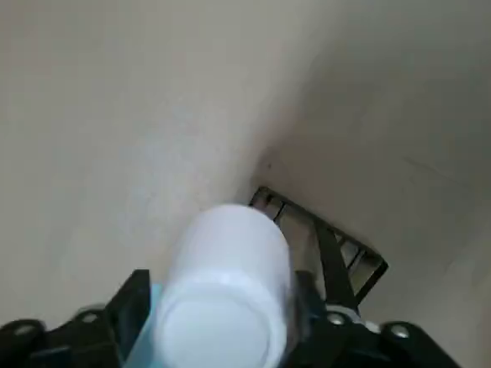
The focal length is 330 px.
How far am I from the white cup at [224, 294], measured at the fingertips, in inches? 1.3 in
